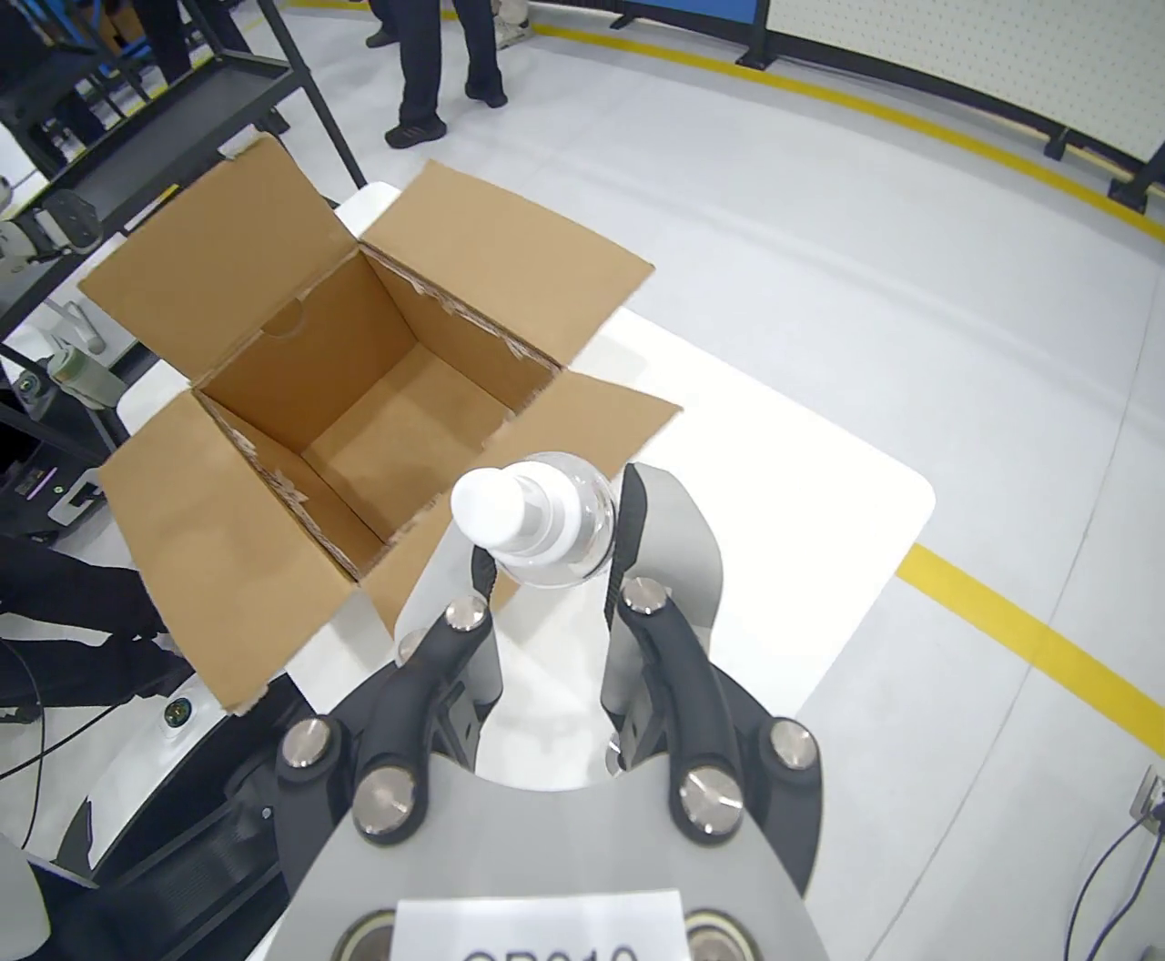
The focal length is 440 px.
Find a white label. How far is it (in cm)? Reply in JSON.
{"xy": [539, 929], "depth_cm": 4.8}
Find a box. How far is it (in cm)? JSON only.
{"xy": [228, 545], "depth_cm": 33.6}
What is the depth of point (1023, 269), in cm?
123.1
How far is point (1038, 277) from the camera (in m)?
1.22
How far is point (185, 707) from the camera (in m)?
0.71
